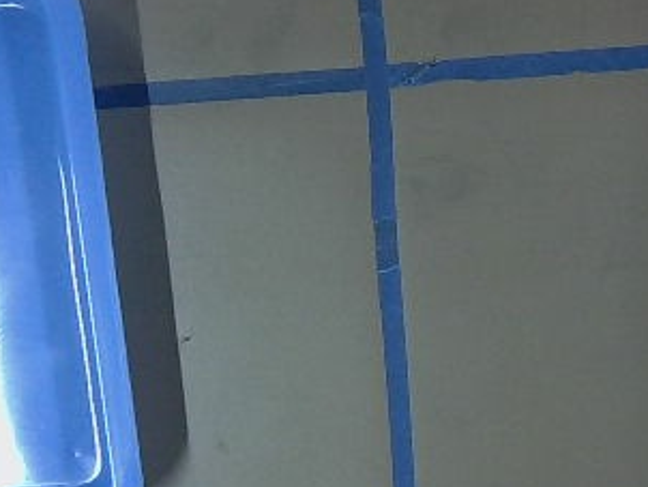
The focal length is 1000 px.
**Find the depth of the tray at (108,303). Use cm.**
The distance between the lens and the tray at (108,303) is 42.6 centimeters.

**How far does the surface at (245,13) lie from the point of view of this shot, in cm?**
From where the picture was taken, the surface at (245,13) is about 43.3 centimeters away.

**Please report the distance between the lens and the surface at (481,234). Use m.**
The camera is separated from the surface at (481,234) by 0.441 meters.

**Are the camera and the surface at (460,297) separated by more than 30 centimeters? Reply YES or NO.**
YES

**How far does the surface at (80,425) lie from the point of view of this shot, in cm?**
The distance from the camera to the surface at (80,425) is 46.6 centimeters.

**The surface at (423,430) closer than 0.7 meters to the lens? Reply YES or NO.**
YES

